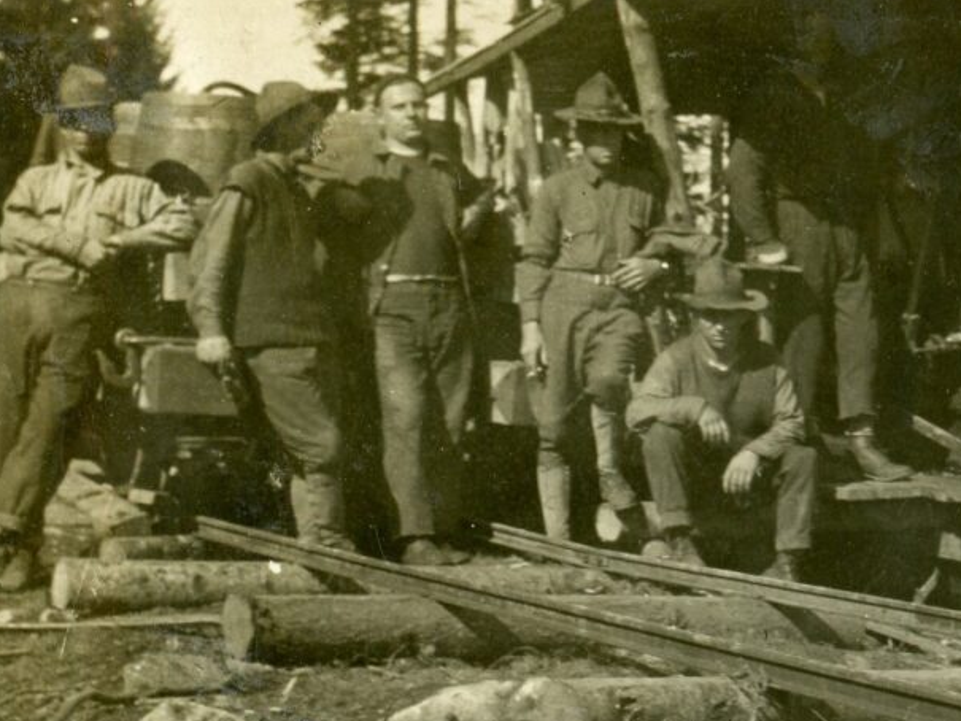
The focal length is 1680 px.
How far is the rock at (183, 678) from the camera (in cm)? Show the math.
Edge pixels: (120, 678), (232, 673)
Physical span: about 40.8 cm
Span in pixels = sqrt((232 - 120)^2 + (678 - 673)^2) = 112 px
Depth = focal length * physical span / span in pixels = 1680 * 40.8 / 112 = 612.0 cm
